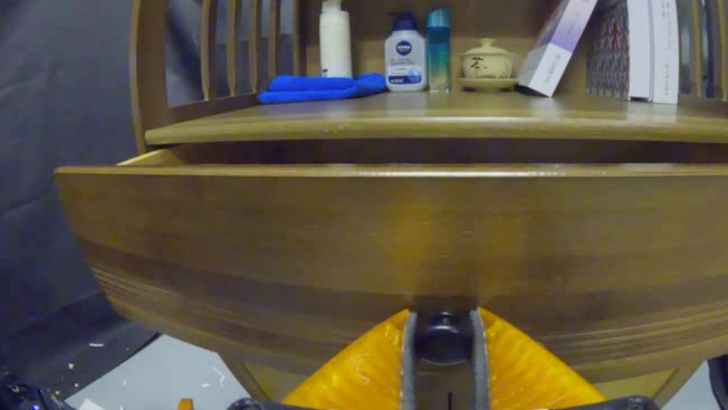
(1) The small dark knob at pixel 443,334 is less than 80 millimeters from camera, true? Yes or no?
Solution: No.
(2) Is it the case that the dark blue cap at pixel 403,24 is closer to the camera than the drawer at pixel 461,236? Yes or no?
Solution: No.
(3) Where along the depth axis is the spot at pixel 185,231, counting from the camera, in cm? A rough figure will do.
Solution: About 16 centimeters.
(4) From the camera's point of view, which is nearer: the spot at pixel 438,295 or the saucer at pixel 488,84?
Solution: The spot at pixel 438,295.
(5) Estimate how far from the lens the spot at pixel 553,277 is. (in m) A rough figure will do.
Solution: About 0.12 meters.
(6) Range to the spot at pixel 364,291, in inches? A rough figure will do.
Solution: About 6 inches.
